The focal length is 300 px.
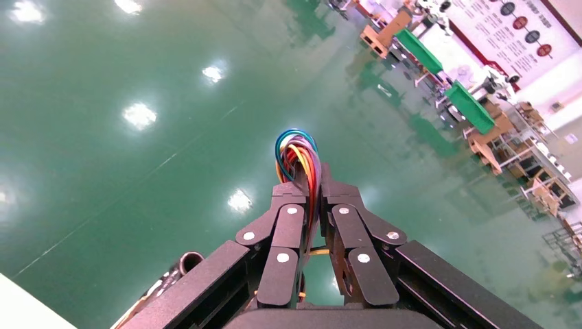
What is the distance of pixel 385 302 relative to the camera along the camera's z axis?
74 millimetres
